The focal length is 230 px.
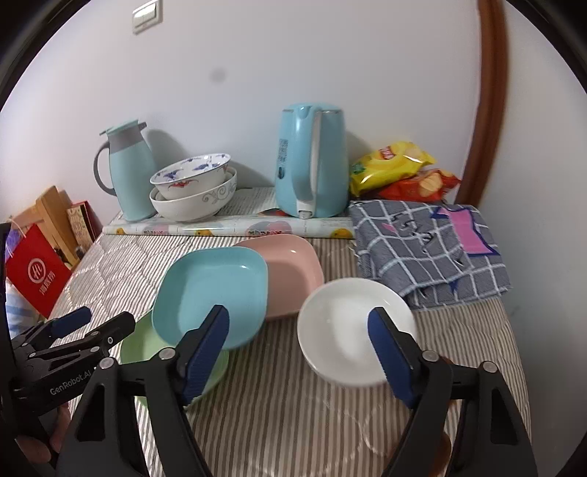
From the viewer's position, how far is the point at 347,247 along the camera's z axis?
14.52 inches

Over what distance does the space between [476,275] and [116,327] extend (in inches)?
17.57

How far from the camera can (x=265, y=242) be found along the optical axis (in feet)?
1.17

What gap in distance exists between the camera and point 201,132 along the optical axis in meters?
0.45

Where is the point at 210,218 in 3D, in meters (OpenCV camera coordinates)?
(-0.175, -0.063, 0.422)

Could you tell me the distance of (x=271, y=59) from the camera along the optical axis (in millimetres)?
338

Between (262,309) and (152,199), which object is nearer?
(262,309)

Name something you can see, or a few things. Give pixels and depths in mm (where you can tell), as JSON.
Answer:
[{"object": "striped quilt", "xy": [279, 396], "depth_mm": 206}, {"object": "blue kettle", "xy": [312, 161]}, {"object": "white bowl", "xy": [341, 323], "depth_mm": 251}, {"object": "thermos jug", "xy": [128, 169], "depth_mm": 374}]

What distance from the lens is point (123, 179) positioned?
0.38 meters

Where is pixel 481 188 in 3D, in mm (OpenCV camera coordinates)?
(481, -161, 432)

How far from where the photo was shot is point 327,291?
0.795ft

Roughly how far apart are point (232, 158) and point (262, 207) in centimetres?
15.7

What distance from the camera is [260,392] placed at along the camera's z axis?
0.21m

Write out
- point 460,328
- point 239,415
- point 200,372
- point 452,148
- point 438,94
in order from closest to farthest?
point 200,372, point 239,415, point 460,328, point 438,94, point 452,148

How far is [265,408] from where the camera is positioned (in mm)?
196

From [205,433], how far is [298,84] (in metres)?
0.59

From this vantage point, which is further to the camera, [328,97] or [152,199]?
[328,97]

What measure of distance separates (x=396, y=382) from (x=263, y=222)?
1.100ft
